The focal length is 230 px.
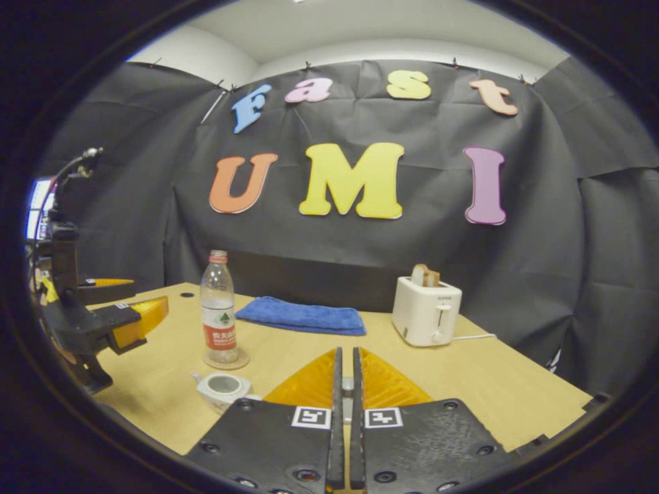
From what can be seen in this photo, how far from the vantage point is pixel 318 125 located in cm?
82.2

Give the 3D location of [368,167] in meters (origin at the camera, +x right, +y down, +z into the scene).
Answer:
(0.132, -0.323, 0.750)

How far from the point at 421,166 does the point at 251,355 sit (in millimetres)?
800

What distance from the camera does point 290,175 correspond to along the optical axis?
84.3 centimetres

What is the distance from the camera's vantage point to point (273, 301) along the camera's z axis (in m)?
0.797

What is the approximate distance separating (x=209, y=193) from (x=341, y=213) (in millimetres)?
656

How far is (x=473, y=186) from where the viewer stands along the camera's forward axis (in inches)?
24.52

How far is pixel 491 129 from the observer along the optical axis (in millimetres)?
587

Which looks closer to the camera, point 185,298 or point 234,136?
point 185,298

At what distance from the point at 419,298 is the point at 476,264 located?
1.083 ft

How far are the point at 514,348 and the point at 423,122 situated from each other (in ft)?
3.369

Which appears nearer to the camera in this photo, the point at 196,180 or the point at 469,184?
the point at 469,184

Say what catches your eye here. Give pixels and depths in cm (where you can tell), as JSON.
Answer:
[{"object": "folded blue towel", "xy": [301, 315], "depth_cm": 65.3}, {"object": "teapot lid", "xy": [347, 401]}, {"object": "white toaster", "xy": [425, 311], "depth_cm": 45.8}, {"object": "bottle", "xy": [218, 309], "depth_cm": 33.2}, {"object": "small white teapot", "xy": [222, 388]}, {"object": "wooden table", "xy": [494, 384], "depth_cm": 25.2}]

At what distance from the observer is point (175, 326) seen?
1.591 ft

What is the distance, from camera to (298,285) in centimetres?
83.0

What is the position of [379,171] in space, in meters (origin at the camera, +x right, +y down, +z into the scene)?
(0.168, -0.300, 0.737)

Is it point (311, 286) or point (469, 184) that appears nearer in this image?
point (469, 184)

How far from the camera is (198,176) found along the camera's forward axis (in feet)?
3.168
